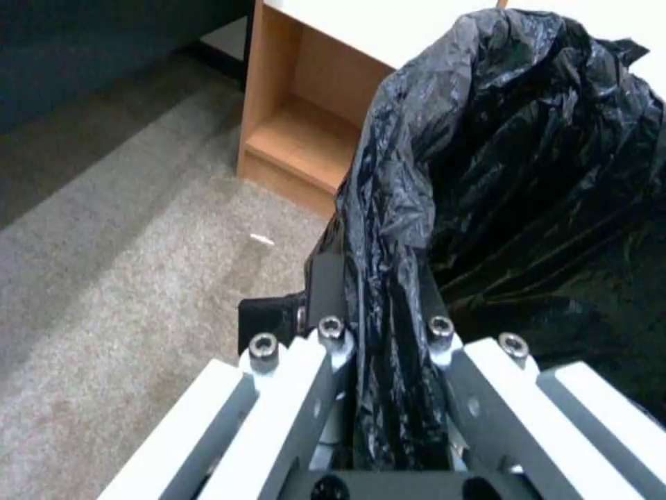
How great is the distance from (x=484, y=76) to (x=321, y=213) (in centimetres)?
60.3

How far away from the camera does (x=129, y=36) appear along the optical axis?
48.1cm

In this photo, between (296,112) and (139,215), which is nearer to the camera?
(139,215)

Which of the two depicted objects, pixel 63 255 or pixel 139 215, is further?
pixel 139 215

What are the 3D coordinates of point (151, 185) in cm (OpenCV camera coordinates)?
(-34.5, -9.0, 64.3)

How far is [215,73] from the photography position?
40.04 inches

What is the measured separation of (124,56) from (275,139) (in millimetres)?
326

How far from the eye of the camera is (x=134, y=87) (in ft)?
2.74

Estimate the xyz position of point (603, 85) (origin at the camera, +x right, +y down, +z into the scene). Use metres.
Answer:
(0.129, -0.058, 0.159)

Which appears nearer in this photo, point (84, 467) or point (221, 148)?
point (84, 467)

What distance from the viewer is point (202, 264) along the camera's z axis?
0.57 metres

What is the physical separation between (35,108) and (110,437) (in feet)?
0.95

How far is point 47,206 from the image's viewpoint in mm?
542

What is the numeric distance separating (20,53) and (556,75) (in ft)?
1.55

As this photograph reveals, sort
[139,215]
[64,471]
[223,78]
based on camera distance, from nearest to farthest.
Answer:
[64,471], [139,215], [223,78]

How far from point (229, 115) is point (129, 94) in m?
0.23

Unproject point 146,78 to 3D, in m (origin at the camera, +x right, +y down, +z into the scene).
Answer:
(-0.486, -0.336, 0.881)

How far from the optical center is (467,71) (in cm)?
14.3

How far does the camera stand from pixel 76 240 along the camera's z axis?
0.52 metres

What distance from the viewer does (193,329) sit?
491 mm

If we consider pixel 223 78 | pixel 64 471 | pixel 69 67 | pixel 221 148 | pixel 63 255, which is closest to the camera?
pixel 64 471

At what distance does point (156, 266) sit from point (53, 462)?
0.24 m

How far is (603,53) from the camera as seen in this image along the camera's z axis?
15.7 cm
